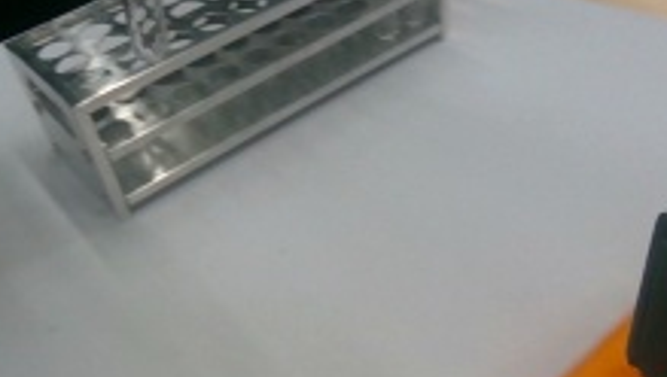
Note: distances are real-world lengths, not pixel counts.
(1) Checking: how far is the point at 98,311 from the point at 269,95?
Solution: Roughly 154 mm.
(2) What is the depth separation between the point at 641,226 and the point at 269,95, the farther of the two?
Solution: Roughly 73 mm.
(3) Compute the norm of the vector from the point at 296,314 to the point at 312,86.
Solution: Roughly 158 mm.
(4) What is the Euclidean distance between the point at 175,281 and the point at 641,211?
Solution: Roughly 213 mm.
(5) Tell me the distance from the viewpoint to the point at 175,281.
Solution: Roughly 305 mm.
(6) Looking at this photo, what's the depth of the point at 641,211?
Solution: Roughly 311 mm.
